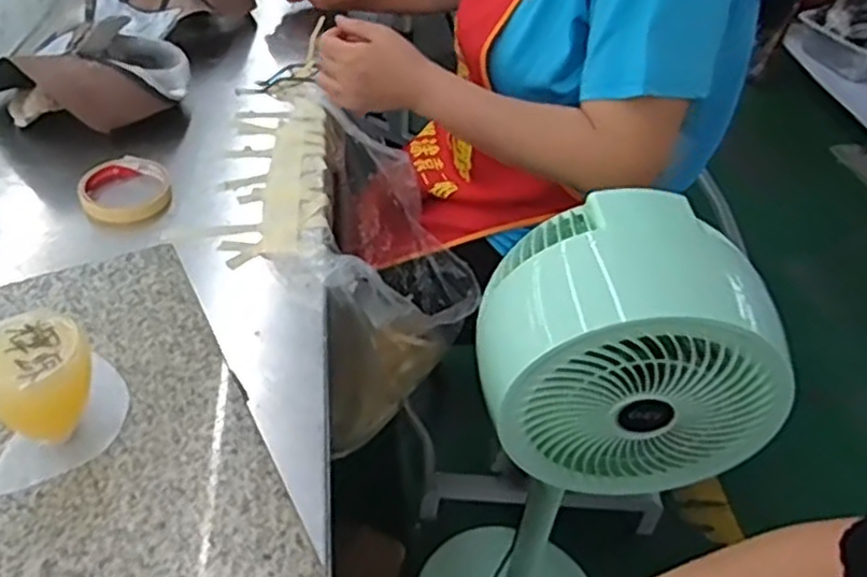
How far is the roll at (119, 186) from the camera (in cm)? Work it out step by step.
Edge pixels: (77, 192), (172, 192)
Actual size ≈ 9.4 cm
Size in the image = 172 - 77 = 95 px
Focal length ≈ 760 px
Depth = focal length * actual size / size in the image = 760 * 9.4 / 95 = 75.2 cm
